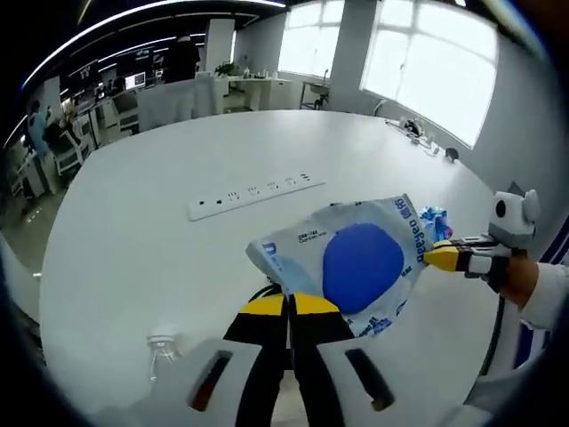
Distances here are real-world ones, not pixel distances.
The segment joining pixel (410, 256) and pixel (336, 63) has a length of 3274 mm.
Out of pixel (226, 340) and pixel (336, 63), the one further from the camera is pixel (336, 63).
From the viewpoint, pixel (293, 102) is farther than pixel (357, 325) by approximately 3253 mm.
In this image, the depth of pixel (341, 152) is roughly 568 mm.
